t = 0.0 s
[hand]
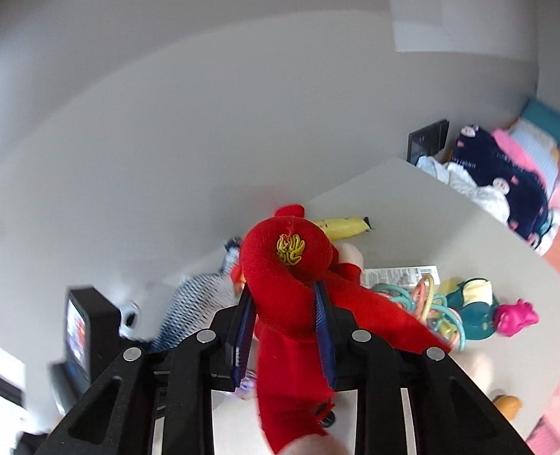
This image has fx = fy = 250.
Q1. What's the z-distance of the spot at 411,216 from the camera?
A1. 34.5 cm

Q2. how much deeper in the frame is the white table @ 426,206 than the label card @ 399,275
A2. 7.0 cm

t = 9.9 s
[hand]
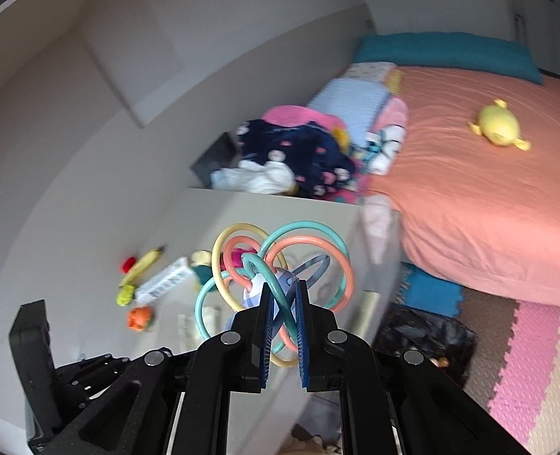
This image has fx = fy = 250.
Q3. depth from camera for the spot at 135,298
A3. 46.2 cm

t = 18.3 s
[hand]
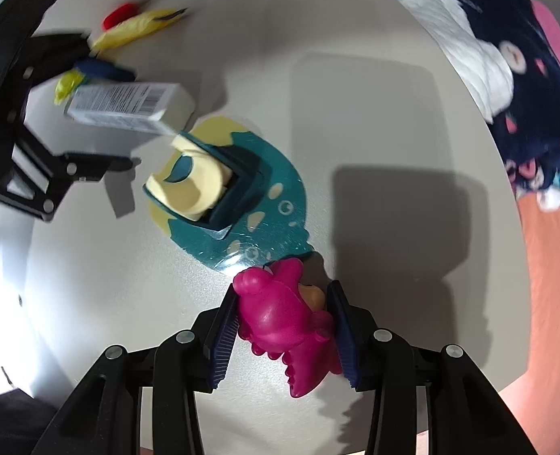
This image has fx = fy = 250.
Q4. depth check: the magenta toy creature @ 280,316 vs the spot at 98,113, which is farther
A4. the spot at 98,113

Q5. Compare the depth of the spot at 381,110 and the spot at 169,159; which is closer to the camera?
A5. the spot at 381,110

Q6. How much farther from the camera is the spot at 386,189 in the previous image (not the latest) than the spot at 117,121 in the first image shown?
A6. 52.1 cm

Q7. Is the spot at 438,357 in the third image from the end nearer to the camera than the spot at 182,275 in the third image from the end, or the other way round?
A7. the spot at 438,357 in the third image from the end

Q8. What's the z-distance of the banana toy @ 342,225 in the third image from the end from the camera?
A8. 32.5 cm

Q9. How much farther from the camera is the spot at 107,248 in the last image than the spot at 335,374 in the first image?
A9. 9.0 cm

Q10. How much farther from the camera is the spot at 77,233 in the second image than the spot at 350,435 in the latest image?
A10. 31.6 cm

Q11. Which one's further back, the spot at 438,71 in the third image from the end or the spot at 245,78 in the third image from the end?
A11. the spot at 438,71 in the third image from the end

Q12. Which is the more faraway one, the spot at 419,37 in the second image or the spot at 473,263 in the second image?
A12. the spot at 419,37 in the second image

